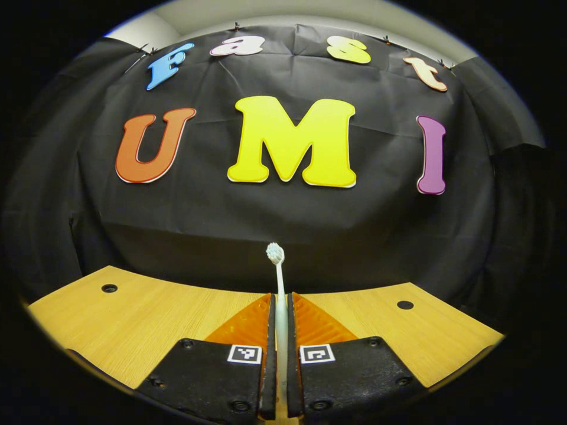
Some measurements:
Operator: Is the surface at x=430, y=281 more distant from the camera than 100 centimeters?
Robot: No
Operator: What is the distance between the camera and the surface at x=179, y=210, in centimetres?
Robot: 44.8 centimeters
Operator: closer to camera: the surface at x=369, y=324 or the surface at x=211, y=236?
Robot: The surface at x=369, y=324
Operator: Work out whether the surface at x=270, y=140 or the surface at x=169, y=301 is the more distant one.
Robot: The surface at x=270, y=140
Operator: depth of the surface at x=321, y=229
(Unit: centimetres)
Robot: 47.5 centimeters
